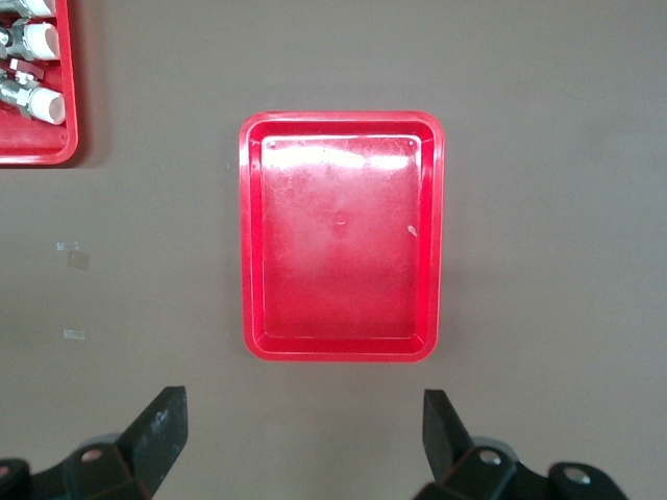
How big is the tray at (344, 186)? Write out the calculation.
Physical size ~ 33.3 cm
Edge pixels: (342, 111), (342, 360)
Apparent size = 360 - 111 = 249 px
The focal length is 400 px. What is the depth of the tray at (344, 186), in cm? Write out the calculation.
Depth = focal length * physical size / apparent size = 400 * 33.3 / 249 = 53.5 cm
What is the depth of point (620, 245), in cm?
55.6
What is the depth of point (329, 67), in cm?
53.6
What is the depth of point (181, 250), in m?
0.573
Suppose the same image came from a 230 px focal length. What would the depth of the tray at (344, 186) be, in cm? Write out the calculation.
Depth = focal length * physical size / apparent size = 230 * 33.3 / 249 = 30.8 cm
